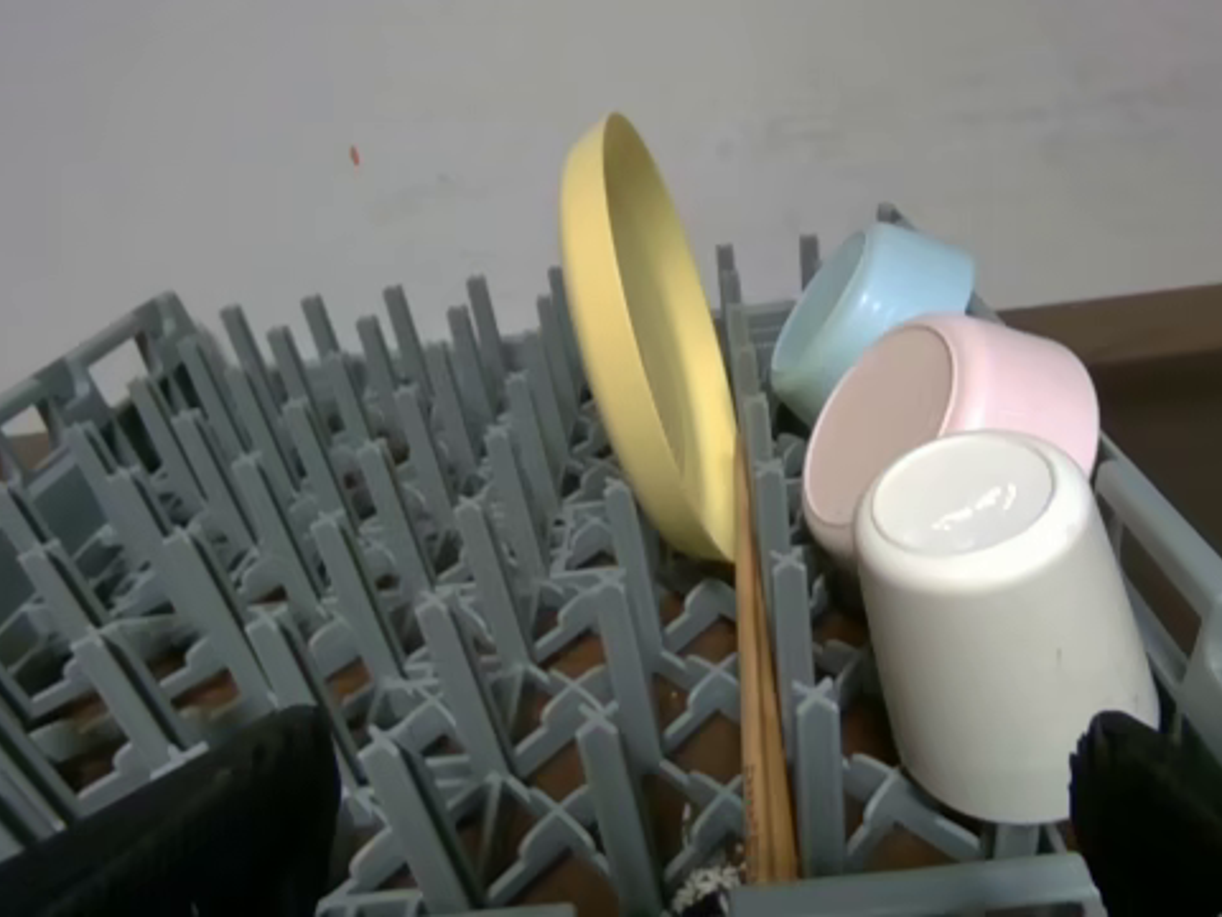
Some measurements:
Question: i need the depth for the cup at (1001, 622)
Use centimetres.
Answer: 18.6 centimetres

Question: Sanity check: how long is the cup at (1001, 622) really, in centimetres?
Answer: 10.3 centimetres

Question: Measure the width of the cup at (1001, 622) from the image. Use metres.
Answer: 0.062 metres

